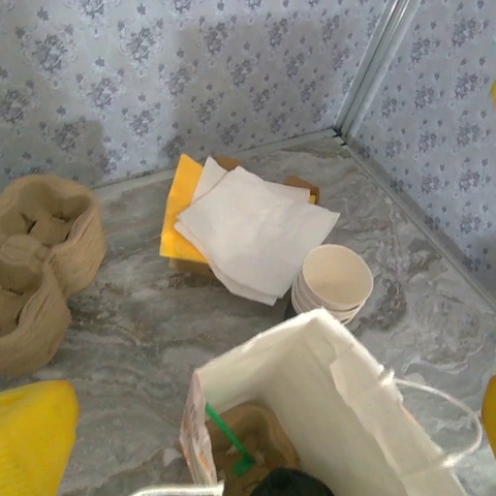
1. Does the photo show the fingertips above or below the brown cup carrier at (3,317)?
below
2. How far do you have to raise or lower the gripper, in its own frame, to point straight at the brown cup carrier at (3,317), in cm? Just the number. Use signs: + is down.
18.0
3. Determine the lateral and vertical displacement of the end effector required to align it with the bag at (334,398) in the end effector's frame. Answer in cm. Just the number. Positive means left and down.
-5.1, 19.7
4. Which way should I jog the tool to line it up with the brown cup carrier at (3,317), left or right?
left
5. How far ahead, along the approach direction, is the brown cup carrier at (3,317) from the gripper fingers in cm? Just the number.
28.3
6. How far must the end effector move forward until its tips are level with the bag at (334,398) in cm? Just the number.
19.3
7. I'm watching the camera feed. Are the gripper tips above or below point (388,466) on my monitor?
above
